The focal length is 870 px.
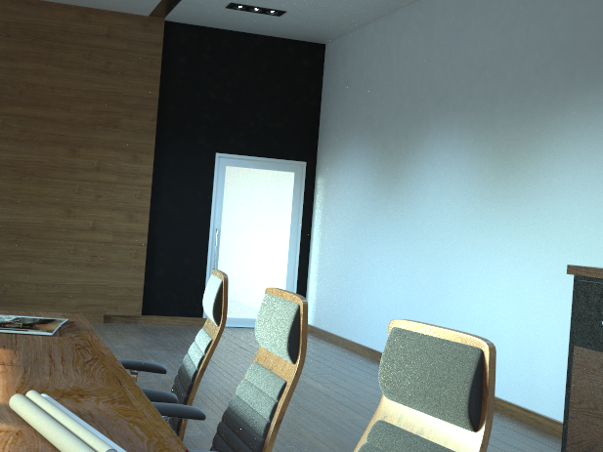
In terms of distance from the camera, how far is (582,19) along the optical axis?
6286 mm

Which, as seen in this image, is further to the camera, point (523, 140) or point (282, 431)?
point (523, 140)

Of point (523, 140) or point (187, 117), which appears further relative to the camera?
point (187, 117)

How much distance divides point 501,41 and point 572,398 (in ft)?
11.2

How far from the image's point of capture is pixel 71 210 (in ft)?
33.1

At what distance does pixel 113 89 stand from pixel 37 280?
242 cm

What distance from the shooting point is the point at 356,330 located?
9646 millimetres

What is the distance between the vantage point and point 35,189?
994cm

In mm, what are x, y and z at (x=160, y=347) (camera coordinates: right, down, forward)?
(-1429, 1228, 8753)

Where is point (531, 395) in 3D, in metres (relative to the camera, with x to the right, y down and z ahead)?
(1.71, 1.27, 6.55)

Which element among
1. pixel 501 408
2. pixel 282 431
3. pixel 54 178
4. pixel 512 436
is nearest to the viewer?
pixel 282 431

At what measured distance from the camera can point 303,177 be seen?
1114cm

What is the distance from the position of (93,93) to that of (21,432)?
855 centimetres

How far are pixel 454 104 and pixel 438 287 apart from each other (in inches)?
66.0

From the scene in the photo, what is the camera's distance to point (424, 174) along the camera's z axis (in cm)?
839

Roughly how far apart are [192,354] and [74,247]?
686 cm

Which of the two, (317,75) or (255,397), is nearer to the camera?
(255,397)

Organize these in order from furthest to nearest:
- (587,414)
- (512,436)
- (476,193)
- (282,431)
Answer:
1. (476,193)
2. (512,436)
3. (282,431)
4. (587,414)

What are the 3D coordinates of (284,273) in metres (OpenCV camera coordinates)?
(-0.22, 0.61, 11.13)

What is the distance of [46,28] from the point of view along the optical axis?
9.93m

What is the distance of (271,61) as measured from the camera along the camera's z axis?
36.0ft

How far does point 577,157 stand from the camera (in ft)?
20.5

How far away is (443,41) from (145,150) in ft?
13.0
